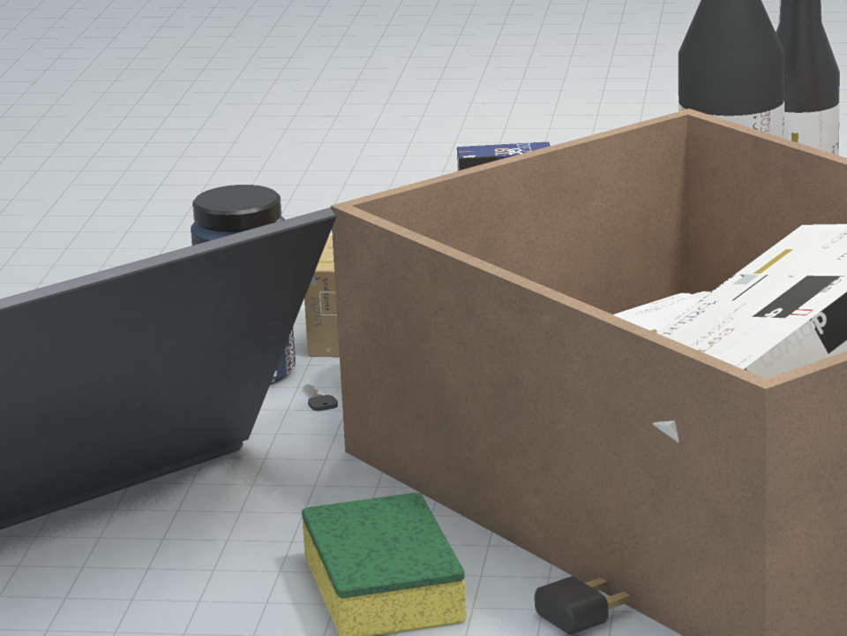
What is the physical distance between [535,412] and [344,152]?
83.2 cm

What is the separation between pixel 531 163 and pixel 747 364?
33.7 cm

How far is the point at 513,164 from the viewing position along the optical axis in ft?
5.660

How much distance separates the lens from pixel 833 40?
2.595 meters

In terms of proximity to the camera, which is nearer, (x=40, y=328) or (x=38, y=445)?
(x=40, y=328)

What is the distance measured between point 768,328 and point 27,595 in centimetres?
46.0

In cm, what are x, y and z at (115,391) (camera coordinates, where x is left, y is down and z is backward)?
(18.6, 4.4, -158.4)

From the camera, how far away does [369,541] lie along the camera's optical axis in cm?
151.9

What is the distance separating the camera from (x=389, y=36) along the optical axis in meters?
2.682

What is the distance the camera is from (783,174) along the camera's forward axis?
1740 mm

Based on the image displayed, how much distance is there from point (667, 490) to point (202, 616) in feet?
0.921

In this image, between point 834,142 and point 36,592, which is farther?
point 834,142

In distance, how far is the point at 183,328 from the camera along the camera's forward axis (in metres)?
1.572

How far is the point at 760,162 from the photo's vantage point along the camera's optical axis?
175.7 centimetres

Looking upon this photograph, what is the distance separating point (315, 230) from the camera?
61.80 inches

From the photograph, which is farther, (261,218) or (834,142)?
(834,142)

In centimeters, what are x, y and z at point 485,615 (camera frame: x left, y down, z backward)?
(-3.5, 16.9, -149.8)

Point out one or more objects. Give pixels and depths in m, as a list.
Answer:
- charger (576, 603): 1.466 m
- sponge (383, 565): 1.489 m
